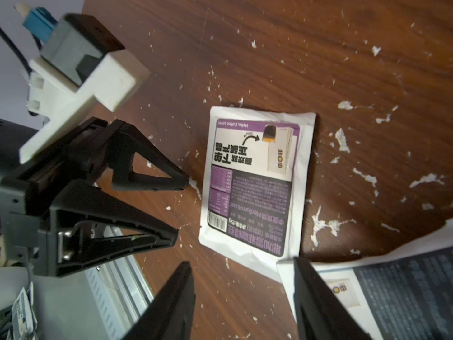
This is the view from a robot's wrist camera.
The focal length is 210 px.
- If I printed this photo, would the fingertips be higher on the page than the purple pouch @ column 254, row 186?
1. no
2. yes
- 1
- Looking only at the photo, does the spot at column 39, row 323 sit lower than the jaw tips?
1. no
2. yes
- 2
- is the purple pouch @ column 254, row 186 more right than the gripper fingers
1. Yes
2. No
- 1
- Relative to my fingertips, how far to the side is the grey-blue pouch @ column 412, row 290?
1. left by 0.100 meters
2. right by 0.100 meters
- 2
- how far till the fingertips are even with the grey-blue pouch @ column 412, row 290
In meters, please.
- 0.010 meters
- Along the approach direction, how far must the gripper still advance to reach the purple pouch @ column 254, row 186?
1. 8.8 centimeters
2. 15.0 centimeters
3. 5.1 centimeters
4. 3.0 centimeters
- 1
